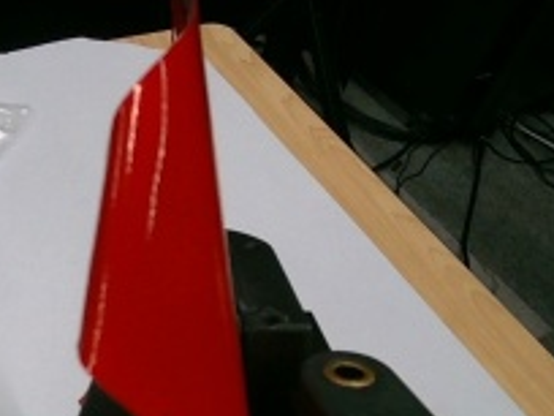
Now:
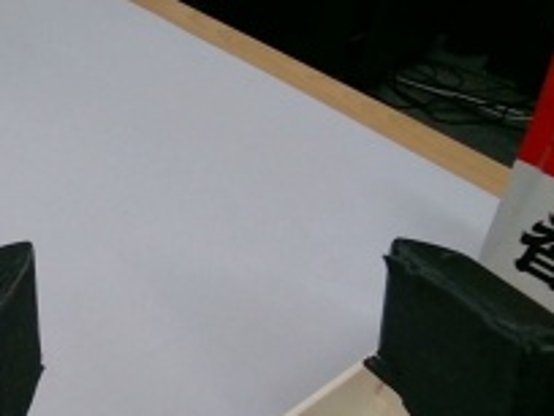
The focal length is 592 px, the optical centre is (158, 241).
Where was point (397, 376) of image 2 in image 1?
on the gripper
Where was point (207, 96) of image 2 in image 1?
[272, 235]
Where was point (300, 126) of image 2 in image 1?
[364, 301]
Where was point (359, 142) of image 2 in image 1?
[426, 340]
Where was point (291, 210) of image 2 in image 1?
out of view
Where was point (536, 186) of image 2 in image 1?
out of view
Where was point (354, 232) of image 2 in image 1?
out of view
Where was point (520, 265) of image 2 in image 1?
out of view
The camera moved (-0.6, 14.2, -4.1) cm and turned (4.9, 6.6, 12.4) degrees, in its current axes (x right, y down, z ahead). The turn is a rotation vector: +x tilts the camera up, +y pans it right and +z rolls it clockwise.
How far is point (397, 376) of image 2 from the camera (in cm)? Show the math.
In image 1: it moves with the camera, so can't triangulate
Depth ≈ 9.3 cm
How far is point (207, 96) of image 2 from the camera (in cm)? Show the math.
In image 1: (272, 235)
Lens distortion: small
With the camera's turn undone = (272, 235) rotated by (-4.9, -6.6, -12.4) degrees = (205, 268)
Shift in y = 268 - 96 = 172 px
Pixels from centre = 268 - 241 = 27 px
Depth = (focal length * move down - pixels from centre * move ahead) / shift = (592 * 14.2 - 27 * (-4.1)) / 172 = (8406.4 - (-110.7)) / 172 = 8517.1 / 172 = 49.5 cm
